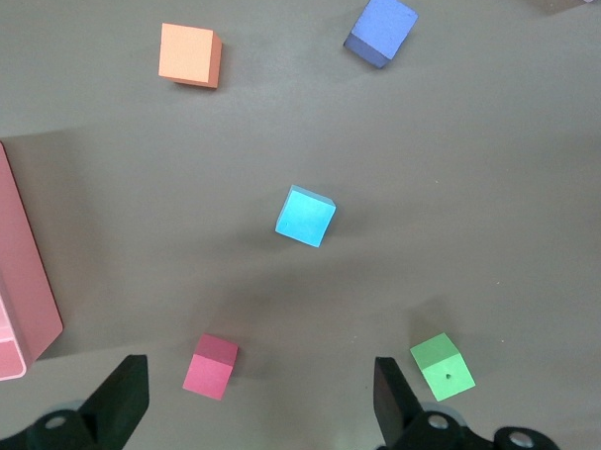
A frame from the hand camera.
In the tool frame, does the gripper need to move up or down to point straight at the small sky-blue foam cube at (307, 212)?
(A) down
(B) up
B
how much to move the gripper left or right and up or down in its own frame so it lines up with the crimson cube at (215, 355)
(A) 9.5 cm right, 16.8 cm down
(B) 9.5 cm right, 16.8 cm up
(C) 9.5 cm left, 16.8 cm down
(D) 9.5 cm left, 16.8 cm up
C
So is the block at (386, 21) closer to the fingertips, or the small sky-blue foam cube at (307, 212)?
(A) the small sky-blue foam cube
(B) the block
A
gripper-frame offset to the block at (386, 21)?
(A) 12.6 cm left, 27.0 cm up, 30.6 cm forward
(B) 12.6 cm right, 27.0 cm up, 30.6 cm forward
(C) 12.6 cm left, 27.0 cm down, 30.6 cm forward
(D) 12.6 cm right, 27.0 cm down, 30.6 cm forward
B
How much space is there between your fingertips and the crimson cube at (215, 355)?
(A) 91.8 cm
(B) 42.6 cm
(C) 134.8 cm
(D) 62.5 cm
B
